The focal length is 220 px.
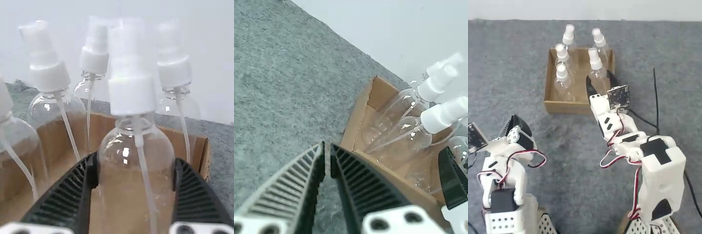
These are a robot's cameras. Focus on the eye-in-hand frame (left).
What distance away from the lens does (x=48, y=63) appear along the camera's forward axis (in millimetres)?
147

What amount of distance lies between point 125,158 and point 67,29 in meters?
0.315

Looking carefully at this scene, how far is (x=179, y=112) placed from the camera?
0.569 ft

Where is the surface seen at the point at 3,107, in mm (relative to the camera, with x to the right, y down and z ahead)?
(-57, -5, 116)

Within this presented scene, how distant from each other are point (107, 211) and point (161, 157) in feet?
0.150

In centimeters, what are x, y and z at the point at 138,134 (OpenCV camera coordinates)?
(1.1, 0.9, 11.1)

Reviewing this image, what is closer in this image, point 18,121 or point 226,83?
point 18,121

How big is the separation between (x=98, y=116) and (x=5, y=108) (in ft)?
0.365

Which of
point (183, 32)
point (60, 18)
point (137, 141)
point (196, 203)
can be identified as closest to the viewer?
point (196, 203)

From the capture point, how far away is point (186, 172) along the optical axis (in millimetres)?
109

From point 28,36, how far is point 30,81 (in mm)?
334

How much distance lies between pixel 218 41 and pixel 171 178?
23.7cm

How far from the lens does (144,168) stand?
11.3 centimetres

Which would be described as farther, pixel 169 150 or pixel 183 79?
pixel 183 79

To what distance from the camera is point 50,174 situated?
0.230 metres

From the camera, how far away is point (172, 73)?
14.9cm

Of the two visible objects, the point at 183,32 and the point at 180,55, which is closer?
the point at 180,55

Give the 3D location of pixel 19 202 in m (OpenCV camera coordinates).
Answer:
(-0.084, 0.075, 0.199)

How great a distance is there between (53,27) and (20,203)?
0.948ft

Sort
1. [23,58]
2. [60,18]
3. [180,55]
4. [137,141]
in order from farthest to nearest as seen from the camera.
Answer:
1. [23,58]
2. [60,18]
3. [180,55]
4. [137,141]

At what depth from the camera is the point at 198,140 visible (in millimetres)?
197

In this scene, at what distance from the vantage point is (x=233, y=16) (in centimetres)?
26.5

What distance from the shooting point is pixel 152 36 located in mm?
317
